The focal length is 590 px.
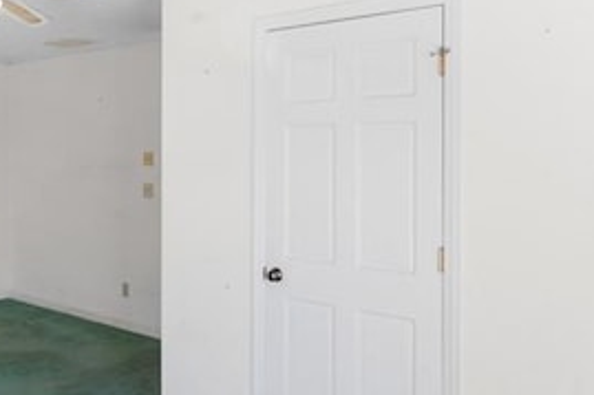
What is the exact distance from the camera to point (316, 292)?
2.86 m

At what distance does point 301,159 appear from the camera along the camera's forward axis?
2.85m

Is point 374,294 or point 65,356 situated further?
point 65,356

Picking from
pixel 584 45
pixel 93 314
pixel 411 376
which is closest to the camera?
pixel 584 45

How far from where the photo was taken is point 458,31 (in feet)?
8.00

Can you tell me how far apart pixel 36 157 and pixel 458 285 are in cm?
478

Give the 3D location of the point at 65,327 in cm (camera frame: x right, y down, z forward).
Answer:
(-213, 118, 517)

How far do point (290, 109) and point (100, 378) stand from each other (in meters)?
2.47

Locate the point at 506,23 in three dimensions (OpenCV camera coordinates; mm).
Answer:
(786, -680, 2348)

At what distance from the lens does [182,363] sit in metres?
3.29

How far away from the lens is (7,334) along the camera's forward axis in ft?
16.1

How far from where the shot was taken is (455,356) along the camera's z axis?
2533mm

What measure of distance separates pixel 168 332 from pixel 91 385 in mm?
1029

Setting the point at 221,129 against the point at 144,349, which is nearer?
the point at 221,129

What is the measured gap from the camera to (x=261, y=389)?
3031 millimetres

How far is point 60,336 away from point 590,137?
14.2 ft

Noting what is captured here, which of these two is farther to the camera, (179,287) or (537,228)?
(179,287)

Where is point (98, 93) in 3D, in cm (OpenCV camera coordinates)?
(-191, -99, 529)

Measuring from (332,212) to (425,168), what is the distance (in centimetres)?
48

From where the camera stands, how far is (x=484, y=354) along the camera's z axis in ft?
8.14

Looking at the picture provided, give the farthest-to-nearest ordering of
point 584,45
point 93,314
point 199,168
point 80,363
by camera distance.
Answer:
point 93,314 > point 80,363 > point 199,168 > point 584,45

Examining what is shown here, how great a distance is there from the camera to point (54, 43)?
16.1 ft

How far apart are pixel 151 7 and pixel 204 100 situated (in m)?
1.19
